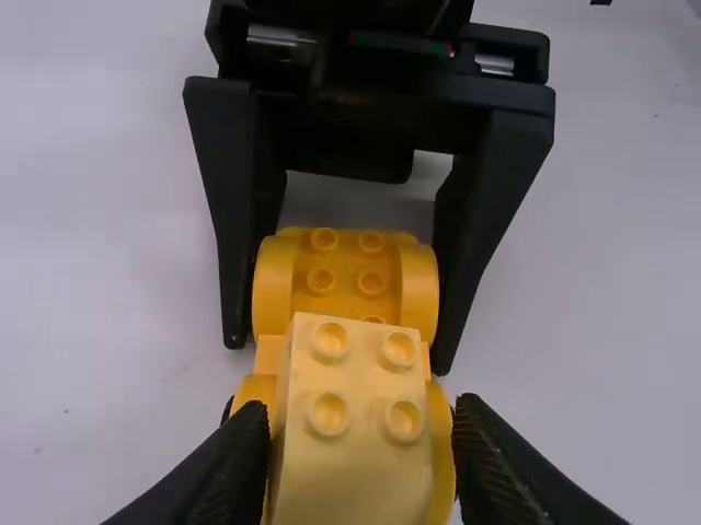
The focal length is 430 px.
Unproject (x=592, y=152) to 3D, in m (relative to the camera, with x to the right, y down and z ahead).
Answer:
(0.118, -0.058, 0.216)

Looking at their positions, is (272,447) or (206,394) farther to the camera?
(206,394)

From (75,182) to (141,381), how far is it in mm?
98

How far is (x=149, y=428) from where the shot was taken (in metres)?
0.129

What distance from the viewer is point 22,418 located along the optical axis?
0.127 metres

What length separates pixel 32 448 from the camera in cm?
12.3

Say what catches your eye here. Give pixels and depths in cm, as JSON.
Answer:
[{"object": "pale yellow block", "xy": [348, 461], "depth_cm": 8.7}]

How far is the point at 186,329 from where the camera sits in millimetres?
147

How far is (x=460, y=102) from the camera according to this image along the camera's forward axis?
0.386 ft

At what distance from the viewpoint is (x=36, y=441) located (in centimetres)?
12.4

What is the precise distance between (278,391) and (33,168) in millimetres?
159

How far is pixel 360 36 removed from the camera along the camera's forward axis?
0.118 meters

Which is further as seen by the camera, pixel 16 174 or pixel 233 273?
pixel 16 174

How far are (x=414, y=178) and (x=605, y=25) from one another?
0.705ft

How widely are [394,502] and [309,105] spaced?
0.109 metres

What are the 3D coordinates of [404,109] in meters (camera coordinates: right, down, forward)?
(0.013, -0.045, 0.123)

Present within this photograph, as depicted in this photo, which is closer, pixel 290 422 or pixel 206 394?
pixel 290 422

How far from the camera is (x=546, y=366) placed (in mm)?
150
